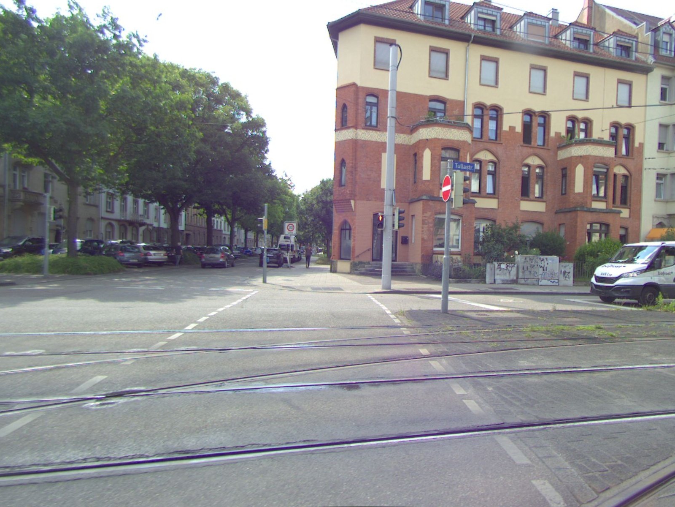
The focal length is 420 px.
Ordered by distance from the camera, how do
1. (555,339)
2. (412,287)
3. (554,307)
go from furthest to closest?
(412,287) > (554,307) > (555,339)

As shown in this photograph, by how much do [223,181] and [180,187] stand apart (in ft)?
9.90

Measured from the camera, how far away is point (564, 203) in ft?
85.7

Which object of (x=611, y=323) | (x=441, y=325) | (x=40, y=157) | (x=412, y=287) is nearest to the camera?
(x=441, y=325)

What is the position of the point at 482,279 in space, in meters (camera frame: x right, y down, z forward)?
(7.07, 1.23, 19.70)

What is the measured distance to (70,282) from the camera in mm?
15805

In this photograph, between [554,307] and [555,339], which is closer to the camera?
[555,339]

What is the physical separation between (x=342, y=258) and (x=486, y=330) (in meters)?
17.8

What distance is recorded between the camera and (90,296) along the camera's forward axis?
11.4 metres

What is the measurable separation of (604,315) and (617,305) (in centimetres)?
246

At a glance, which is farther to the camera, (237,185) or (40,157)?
(237,185)

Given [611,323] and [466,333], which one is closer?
[466,333]

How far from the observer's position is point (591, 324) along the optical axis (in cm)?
830

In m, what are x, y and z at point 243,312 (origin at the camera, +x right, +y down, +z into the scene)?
(-2.01, 1.21, 9.13)

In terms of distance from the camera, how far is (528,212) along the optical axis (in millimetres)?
26942

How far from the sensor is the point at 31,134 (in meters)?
17.7

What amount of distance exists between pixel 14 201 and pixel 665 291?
147 ft

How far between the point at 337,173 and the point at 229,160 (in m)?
13.3

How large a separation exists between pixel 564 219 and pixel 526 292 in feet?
41.1

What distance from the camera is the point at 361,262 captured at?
24678 millimetres

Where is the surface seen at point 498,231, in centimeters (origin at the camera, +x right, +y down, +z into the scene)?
(950, -125, 2391)

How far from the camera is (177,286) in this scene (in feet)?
48.1

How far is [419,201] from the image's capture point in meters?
23.4
